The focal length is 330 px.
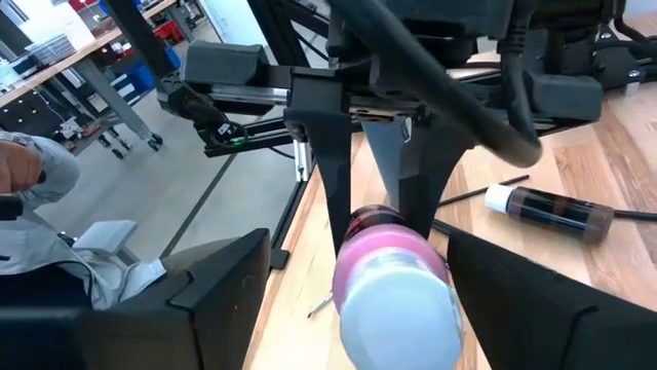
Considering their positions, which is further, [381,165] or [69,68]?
[69,68]

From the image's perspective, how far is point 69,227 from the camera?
266.9cm

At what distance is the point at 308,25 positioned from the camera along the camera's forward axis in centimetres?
45.4

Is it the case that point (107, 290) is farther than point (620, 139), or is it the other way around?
point (107, 290)

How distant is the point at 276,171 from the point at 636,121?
1.87 m

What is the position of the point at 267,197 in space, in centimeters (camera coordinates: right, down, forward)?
(-35.2, 6.9, 193.5)

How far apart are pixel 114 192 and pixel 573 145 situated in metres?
3.24

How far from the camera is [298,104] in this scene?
143 mm

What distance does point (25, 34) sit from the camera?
262.9cm

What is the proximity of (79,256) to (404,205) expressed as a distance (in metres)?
0.91

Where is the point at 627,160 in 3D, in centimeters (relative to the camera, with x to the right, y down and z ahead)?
(30.3, -2.5, 33.5)

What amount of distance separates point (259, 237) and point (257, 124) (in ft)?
1.99

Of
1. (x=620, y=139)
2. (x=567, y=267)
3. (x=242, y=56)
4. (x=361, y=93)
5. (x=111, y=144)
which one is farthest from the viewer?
(x=111, y=144)

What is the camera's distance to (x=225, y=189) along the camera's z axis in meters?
2.18

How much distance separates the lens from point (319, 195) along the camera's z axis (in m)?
0.48

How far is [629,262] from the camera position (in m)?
0.27

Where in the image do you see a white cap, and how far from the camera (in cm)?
(498, 197), 33.2 cm

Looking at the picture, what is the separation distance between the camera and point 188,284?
6.8cm
